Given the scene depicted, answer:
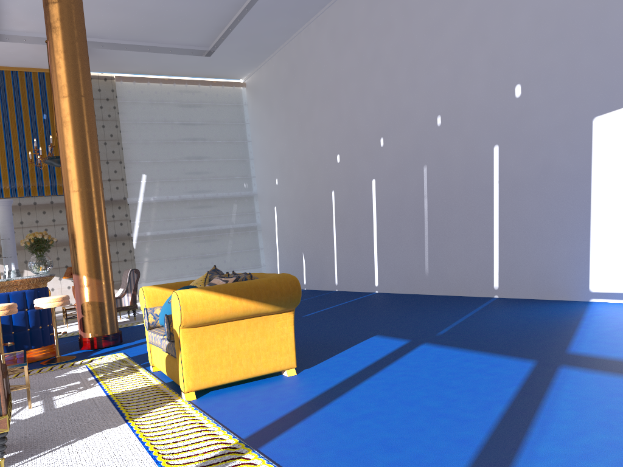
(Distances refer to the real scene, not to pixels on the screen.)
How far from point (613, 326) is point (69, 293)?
38.1 ft

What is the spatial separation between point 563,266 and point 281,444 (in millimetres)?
5081

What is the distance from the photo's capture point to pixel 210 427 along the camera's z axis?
3328mm

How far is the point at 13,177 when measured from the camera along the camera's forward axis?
12155 mm

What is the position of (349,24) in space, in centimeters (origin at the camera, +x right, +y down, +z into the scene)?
(50, -412, 1035)

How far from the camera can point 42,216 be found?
12535mm

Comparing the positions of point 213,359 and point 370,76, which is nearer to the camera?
point 213,359

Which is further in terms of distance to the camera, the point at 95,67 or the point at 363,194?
the point at 95,67

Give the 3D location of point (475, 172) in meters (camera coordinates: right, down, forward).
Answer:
(2.23, -0.98, 7.90)

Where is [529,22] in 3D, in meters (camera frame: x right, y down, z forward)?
(2.62, -2.76, 6.87)

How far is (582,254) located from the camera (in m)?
6.52

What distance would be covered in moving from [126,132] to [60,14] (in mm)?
6434

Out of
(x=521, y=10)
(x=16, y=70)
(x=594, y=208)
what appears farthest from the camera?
(x=16, y=70)

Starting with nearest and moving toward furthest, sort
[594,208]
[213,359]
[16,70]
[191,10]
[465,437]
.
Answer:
1. [465,437]
2. [213,359]
3. [594,208]
4. [191,10]
5. [16,70]

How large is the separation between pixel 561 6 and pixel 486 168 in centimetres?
224

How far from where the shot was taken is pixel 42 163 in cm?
1246

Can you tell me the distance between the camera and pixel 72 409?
13.6 feet

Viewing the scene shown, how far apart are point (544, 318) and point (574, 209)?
1641 mm

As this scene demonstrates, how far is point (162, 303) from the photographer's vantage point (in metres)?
5.29

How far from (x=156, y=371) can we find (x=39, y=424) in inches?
58.4

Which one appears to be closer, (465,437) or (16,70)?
(465,437)

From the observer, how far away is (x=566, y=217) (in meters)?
6.66

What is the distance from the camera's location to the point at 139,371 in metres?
5.32
